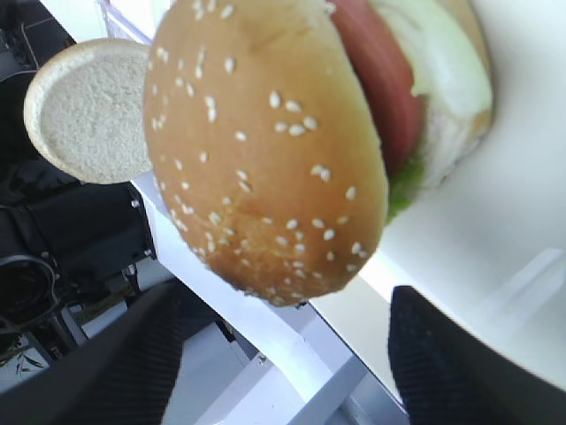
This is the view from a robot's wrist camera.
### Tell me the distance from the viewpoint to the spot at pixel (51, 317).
0.420 m

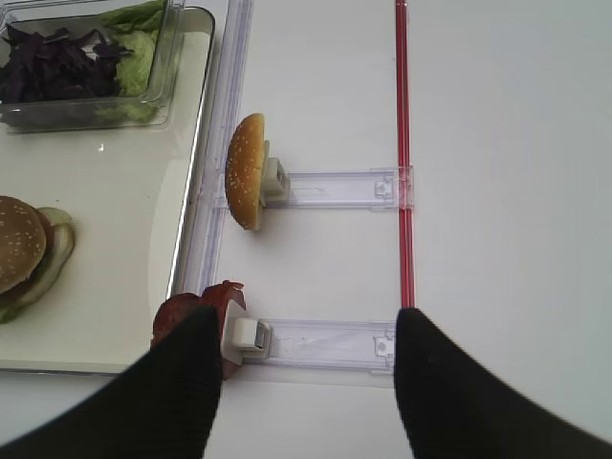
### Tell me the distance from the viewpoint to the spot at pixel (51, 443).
0.064 m

